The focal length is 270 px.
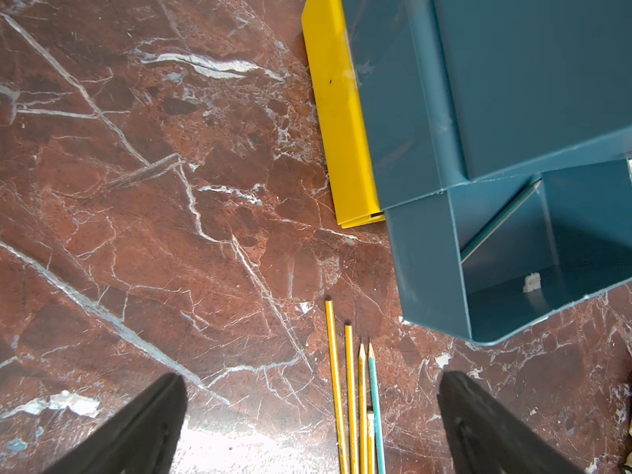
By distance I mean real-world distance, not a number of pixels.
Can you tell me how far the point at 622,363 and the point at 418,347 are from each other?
382mm

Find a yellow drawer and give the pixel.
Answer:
(343, 123)

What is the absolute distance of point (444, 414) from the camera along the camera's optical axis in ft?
0.308

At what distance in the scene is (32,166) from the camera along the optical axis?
0.639ft

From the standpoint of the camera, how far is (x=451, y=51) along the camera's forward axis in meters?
0.132

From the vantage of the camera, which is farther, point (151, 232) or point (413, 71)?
point (151, 232)

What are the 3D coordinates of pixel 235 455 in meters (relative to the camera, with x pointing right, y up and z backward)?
(-0.068, -0.172, -0.224)

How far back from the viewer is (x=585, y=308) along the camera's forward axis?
39.7 centimetres

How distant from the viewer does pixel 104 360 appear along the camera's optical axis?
0.199 meters

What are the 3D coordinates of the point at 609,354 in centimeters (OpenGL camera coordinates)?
(43.9, -16.5, -40.6)

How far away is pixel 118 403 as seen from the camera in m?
0.200

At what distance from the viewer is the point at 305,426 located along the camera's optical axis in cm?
24.5

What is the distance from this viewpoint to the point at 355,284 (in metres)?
0.275

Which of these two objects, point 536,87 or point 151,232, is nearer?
point 536,87

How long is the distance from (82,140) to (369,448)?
0.360 meters

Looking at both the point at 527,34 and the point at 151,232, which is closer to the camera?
the point at 527,34

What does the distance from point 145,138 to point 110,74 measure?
5.5 centimetres

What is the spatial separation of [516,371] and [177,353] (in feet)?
1.286
